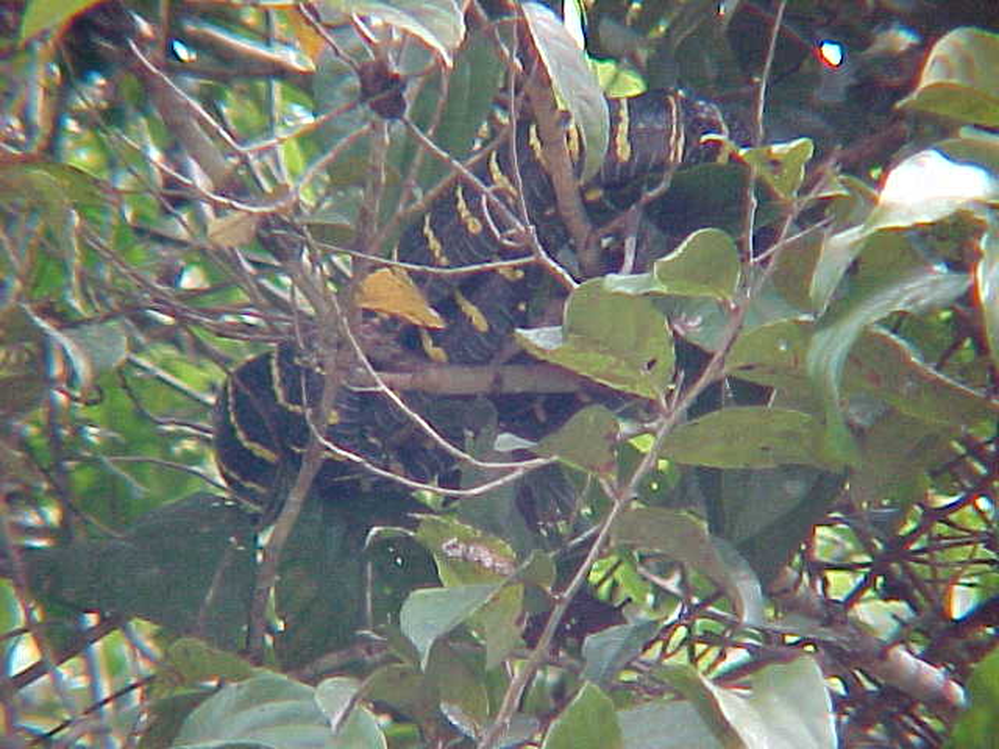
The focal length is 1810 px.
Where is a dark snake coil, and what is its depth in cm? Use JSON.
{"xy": [462, 303], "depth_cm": 82.4}
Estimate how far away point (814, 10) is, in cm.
82.0
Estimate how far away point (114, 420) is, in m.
0.93
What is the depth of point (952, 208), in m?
0.56
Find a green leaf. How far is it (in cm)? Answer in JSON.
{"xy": [163, 570], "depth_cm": 80.3}
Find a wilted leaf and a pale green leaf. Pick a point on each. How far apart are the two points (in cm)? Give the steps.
Wilted leaf: pixel (397, 298), depth ≈ 73.1 cm
Pale green leaf: pixel (746, 439), depth ≈ 66.6 cm
Difference in the image plane ≈ 14.3 cm
Depth difference = 73.1 - 66.6 = 6.5 cm
Total distance = sqrt(difference in the image plane^2 + depth difference^2) = sqrt(14.3^2 + 6.5^2) = 15.7 cm
